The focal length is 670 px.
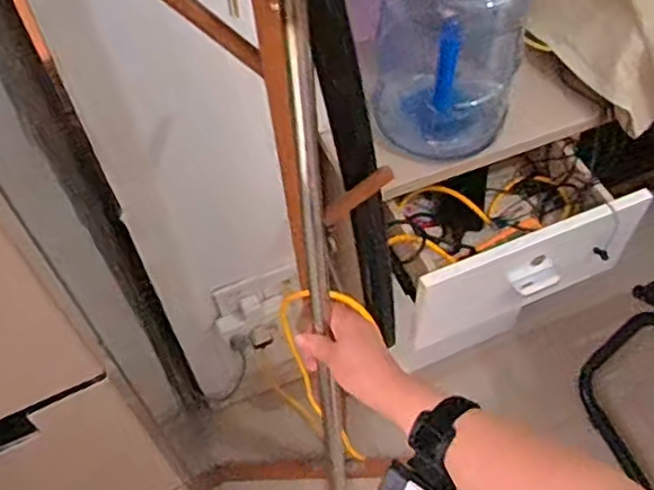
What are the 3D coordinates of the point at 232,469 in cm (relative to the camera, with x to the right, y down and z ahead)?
(-18.3, 44.4, 135.5)

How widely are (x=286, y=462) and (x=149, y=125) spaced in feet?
2.814

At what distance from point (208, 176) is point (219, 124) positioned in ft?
0.325

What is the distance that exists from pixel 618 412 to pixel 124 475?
100.5 centimetres

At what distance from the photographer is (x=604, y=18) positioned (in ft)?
3.125

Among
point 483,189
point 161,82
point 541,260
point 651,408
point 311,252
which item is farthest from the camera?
point 651,408

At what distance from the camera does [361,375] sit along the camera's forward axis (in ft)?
1.879

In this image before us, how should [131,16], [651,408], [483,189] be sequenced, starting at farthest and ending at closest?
[651,408], [483,189], [131,16]

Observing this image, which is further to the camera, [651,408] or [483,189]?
[651,408]

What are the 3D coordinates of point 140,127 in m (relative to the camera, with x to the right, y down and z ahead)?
(-0.231, -0.147, 0.859)

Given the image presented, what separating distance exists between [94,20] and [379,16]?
1.107 feet

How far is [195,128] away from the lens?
90.7cm

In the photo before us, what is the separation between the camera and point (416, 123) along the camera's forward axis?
925 mm

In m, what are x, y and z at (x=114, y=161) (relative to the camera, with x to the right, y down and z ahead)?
(-0.268, -0.107, 0.878)

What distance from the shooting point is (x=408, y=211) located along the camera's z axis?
1.092m

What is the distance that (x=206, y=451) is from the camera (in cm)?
135.5

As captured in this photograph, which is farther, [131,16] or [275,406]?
[275,406]

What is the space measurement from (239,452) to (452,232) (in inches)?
26.16

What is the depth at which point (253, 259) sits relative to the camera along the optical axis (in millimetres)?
1169

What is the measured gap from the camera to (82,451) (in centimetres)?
122.6

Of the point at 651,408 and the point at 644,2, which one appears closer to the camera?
the point at 644,2

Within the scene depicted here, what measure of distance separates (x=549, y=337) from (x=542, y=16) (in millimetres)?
759

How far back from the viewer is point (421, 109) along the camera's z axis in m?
0.912
